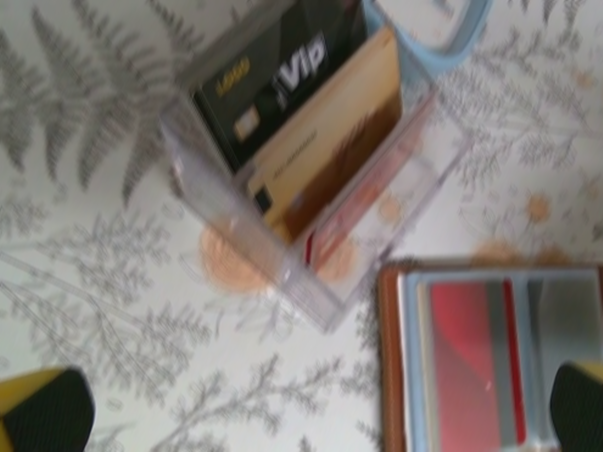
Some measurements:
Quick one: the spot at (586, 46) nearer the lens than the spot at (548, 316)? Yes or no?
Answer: No
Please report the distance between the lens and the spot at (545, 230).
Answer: Approx. 285 mm
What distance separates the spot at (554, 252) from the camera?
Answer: Approx. 285 mm
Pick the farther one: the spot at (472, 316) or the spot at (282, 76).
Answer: The spot at (472, 316)
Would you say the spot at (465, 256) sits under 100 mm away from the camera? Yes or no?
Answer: No
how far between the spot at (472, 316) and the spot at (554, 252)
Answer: Approx. 83 mm
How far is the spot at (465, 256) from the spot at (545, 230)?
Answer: Approx. 62 mm
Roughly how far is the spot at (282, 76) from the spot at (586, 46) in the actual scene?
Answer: Approx. 258 mm
